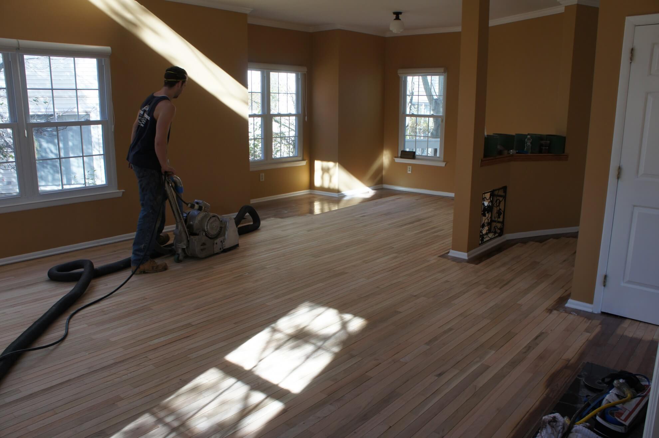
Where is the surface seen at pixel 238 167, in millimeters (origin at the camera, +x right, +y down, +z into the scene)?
(-1244, -705, 6996)

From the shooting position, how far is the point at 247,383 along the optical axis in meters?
2.85

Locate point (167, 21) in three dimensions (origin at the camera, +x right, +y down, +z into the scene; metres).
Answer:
(-1.86, -2.27, 5.91)

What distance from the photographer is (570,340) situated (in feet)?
11.3

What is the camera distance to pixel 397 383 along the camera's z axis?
9.37 feet

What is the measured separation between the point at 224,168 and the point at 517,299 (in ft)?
13.6

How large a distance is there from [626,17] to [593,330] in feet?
7.14

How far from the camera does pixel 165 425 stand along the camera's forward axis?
8.12 ft

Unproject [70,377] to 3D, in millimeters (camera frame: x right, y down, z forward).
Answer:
(-1478, 903, 2930)

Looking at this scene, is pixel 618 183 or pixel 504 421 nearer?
pixel 504 421

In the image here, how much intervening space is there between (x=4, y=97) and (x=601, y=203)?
5.21m

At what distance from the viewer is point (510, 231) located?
5.98 m

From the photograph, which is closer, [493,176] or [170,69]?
[170,69]

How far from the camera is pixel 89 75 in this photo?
5309 mm

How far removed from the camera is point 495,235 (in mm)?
5801

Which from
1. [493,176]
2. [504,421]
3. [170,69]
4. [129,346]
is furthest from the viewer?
[493,176]

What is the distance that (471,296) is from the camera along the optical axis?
4199 millimetres

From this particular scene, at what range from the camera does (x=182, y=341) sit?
3359 mm

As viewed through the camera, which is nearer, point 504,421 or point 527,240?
point 504,421

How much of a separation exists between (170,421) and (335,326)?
137 cm

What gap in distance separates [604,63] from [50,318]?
4.29 meters

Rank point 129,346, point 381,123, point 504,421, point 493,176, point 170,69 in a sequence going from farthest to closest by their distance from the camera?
point 381,123 > point 493,176 > point 170,69 > point 129,346 > point 504,421

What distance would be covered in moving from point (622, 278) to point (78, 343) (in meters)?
3.83
